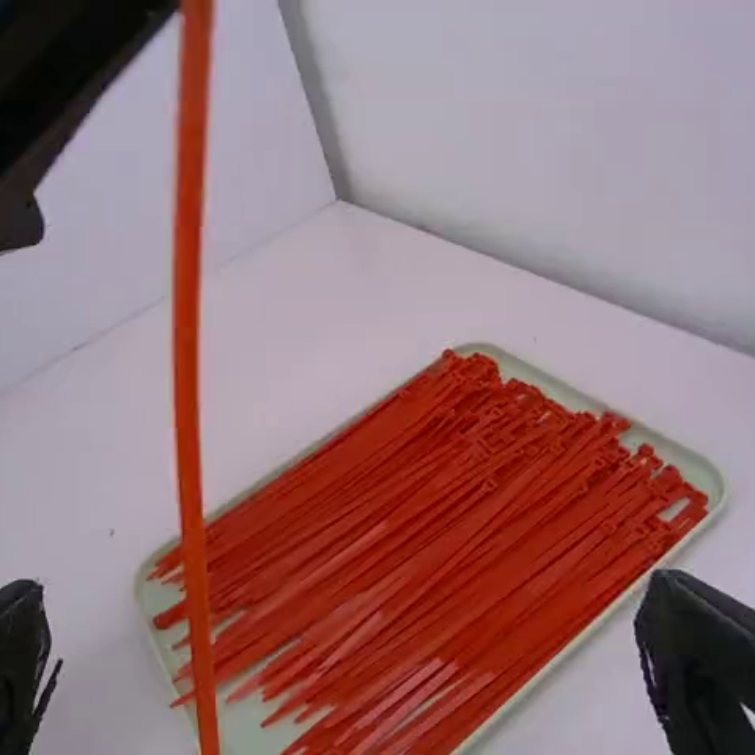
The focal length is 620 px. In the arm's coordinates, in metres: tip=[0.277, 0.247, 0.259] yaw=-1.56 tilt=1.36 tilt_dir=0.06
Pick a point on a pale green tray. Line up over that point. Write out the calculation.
Pale green tray: pixel (244, 730)
Where the gripper would land: below the picture
Gap right in the picture ≈ -0.142 m
Gap up in the picture ≈ 0.110 m
Picture right, in the arm's axes = (cos(yaw), sin(yaw)) = (cos(-1.56), sin(-1.56)) = (0.011, -1.000)
Picture up, in the arm's axes = (-sin(yaw), cos(yaw)) = (1.000, 0.011)
Move = gap right × picture right + gap up × picture up = -0.142 × (0.011, -1.000) + 0.110 × (1.000, 0.011) = (0.108, 0.143) m
Goal = tip + move = (0.277, 0.247) + (0.108, 0.143) = (0.385, 0.390) m
Distance to move = √(0.108² + 0.143²) = 0.179 m
Already lined up (within 0.02 m)? 0.179 ≥ 0.02, so no
